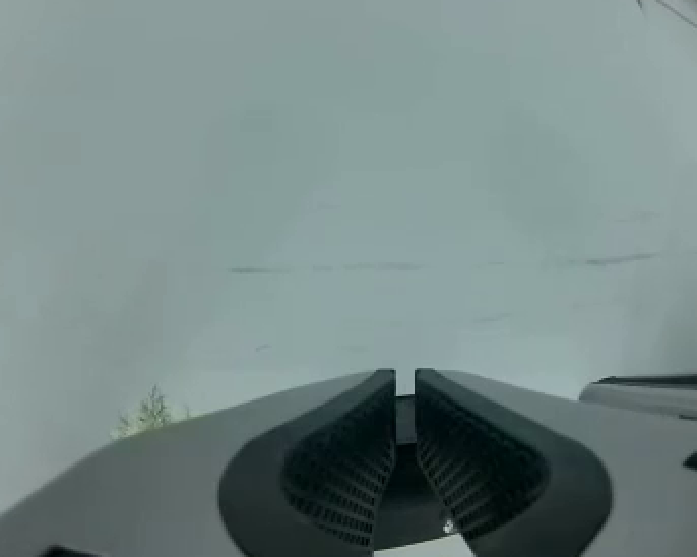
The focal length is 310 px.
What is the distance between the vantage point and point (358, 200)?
515 millimetres

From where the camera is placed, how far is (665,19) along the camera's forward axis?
0.511 meters

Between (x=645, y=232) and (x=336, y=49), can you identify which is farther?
(x=645, y=232)

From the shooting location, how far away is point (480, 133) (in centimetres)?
51.6

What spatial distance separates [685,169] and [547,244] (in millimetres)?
649

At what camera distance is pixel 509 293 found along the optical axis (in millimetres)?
538

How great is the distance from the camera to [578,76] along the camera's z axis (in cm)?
51.5

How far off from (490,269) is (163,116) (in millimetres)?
674

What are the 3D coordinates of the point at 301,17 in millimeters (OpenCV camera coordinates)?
(-116, -512, 487)

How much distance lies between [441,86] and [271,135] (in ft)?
1.125

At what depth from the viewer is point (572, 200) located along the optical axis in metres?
0.533

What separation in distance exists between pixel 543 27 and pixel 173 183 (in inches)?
35.70

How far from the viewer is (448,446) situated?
0.094m

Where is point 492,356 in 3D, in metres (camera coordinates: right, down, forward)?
(0.269, 0.158, 0.545)

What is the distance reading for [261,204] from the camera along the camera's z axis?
50.8 cm

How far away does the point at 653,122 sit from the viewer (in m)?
0.532

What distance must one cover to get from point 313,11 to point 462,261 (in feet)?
1.923

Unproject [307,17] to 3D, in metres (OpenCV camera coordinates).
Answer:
(-0.104, -0.513, 0.487)

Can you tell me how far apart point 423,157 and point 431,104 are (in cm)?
11.4
